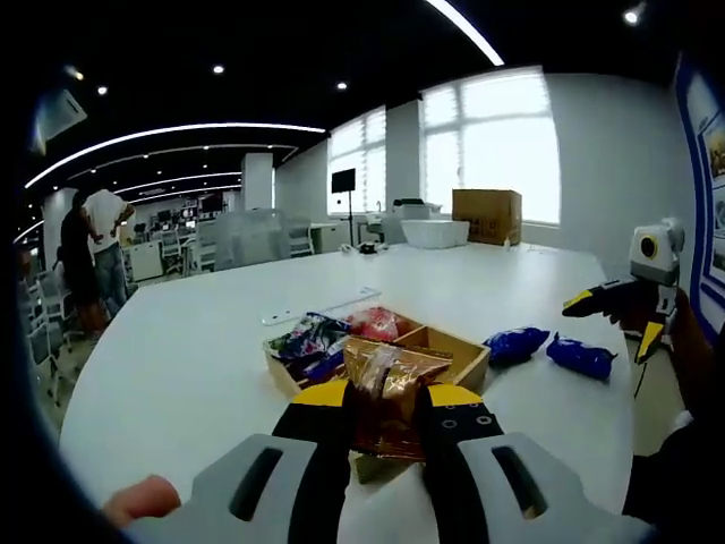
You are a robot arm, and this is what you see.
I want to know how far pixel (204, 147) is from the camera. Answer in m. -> Close to 3.344 m.
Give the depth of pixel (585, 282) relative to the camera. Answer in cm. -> Around 64.1 cm.
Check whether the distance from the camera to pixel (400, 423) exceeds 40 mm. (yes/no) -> Yes
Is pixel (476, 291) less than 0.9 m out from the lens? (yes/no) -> Yes
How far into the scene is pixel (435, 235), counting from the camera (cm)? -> Looks like 129.7 cm.
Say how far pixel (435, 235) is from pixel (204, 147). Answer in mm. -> 4988 mm or so.
